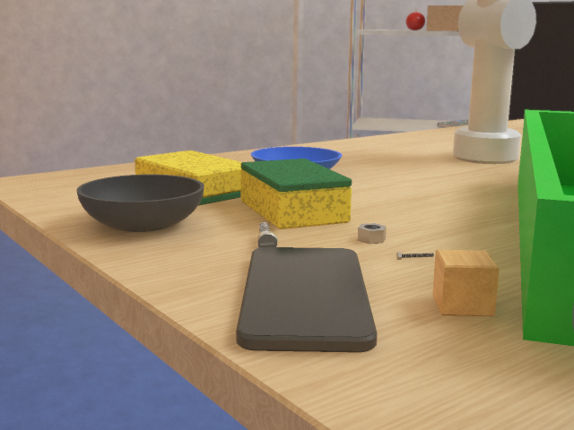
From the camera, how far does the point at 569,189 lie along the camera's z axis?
27.37 inches

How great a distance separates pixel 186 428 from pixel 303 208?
4.292 feet

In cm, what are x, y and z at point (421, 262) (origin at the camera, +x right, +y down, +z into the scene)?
(9.2, 3.2, 48.7)

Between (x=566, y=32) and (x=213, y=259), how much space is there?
1.288m

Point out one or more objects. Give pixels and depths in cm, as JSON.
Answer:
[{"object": "phone", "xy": [305, 302], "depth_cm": 39.2}, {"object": "nut", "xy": [371, 233], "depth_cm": 52.3}]

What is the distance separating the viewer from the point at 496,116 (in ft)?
2.730

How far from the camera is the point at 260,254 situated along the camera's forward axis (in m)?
0.472

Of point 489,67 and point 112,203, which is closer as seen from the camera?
point 112,203

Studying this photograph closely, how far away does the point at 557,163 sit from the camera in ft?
2.328

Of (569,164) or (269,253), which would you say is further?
(569,164)

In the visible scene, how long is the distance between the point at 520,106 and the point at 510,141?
871 millimetres

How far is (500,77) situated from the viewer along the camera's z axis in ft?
2.693

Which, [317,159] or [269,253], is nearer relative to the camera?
[269,253]

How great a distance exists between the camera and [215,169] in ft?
2.100

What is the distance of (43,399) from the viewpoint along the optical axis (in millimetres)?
1859

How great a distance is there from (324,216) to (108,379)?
61.31 inches

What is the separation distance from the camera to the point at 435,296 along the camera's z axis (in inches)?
16.35

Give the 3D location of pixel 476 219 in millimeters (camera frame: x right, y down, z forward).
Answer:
(159, 3, 597)
